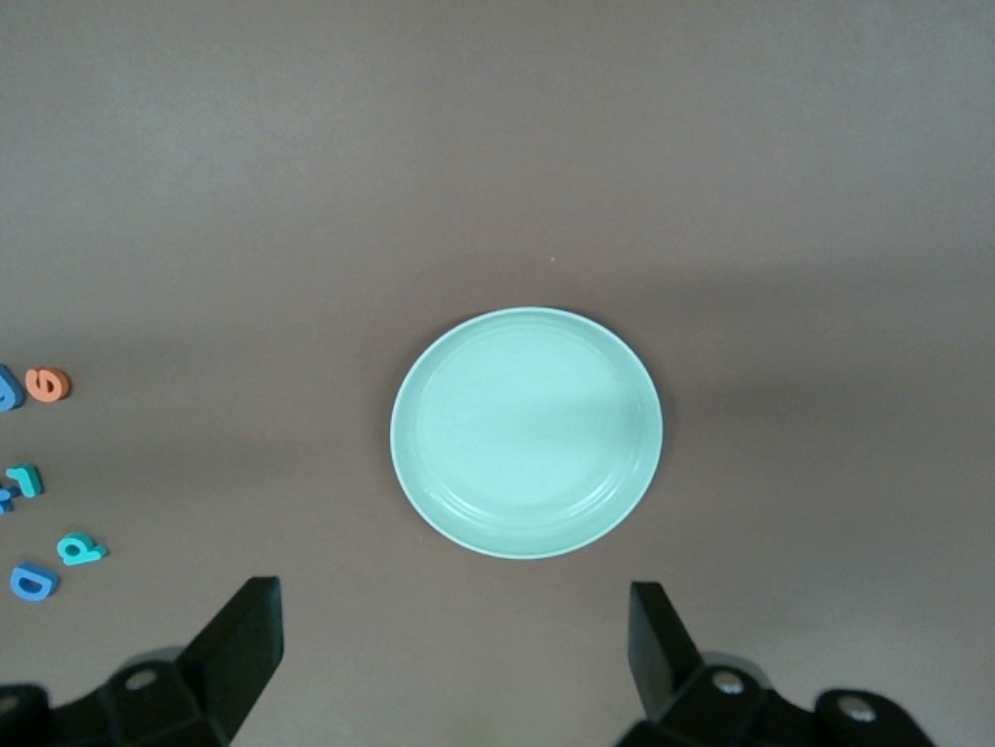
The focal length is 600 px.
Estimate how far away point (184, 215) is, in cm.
41.2
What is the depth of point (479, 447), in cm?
46.3
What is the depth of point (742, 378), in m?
0.452
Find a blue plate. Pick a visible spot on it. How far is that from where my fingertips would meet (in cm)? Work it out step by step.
Where the fingertips would meet: at (461, 595), depth ~ 16.4 cm
Blue plate: at (526, 424), depth ~ 45.8 cm
Ahead = object depth - fingertip depth = 45.8 - 16.4 = 29.4 cm
Right of the fingertips ~ 3.0 cm
Down from the fingertips ~ -2.3 cm
Straight-line distance = sqrt(ahead**2 + right**2 + down**2) = sqrt(29.4**2 + 3.0**2 + (-2.3)**2) = 29.6 cm
